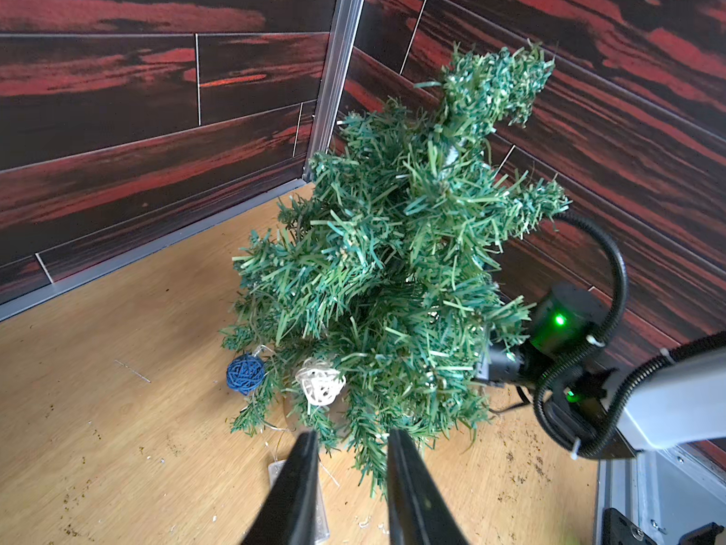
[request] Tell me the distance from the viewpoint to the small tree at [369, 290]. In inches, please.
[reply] 7.8 inches.
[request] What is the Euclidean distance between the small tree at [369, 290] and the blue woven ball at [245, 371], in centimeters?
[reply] 12.9 centimeters.
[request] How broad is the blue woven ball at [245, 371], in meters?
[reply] 0.029 meters.
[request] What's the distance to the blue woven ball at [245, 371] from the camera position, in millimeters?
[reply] 254 millimeters.
